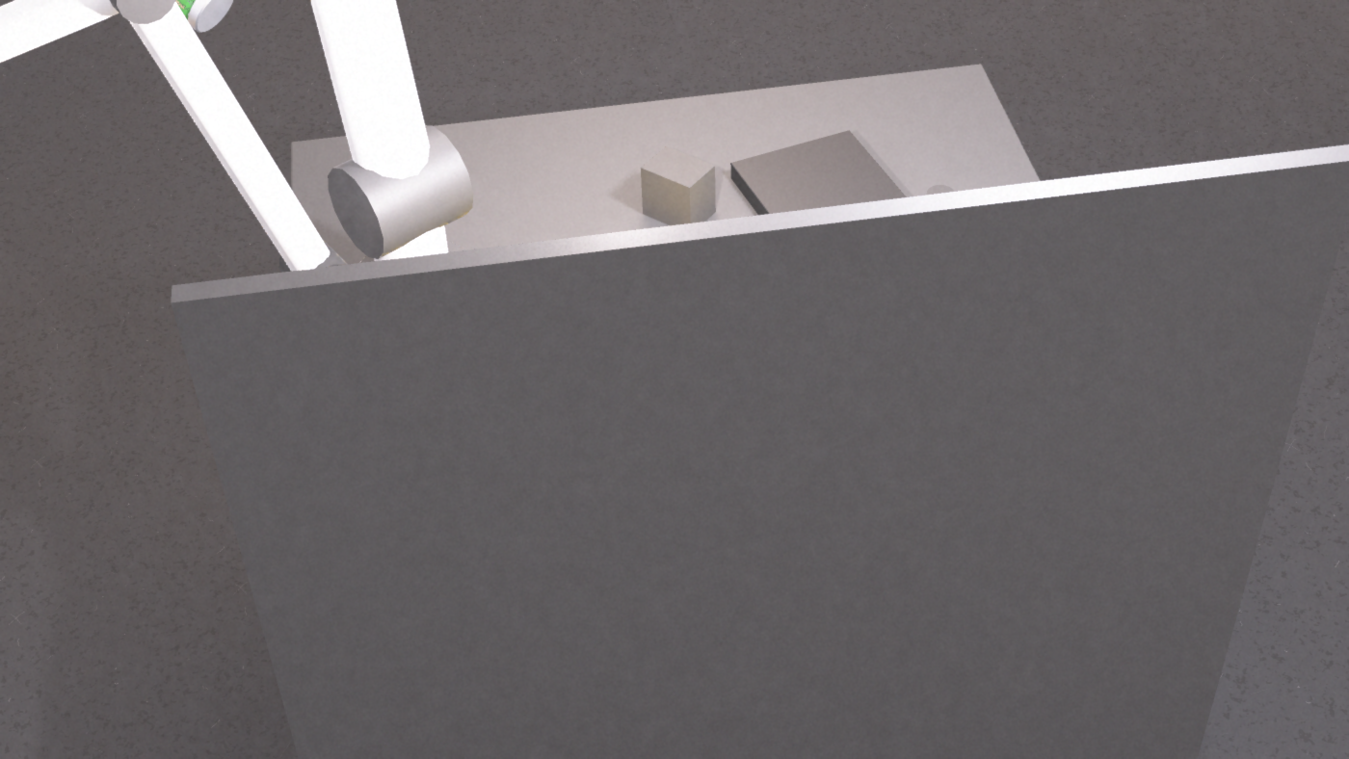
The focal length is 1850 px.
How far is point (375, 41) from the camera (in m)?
1.855
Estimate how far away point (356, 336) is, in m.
1.399
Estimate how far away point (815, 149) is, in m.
2.240
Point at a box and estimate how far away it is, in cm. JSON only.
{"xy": [677, 188], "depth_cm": 213.3}
